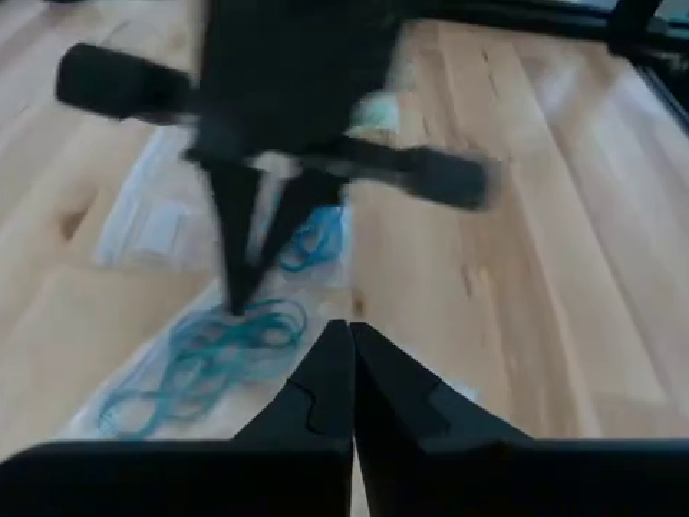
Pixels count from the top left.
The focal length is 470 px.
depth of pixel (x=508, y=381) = 25.6 cm
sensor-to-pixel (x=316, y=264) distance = 29.0 cm
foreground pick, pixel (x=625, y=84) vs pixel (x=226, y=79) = pixel (x=226, y=79)
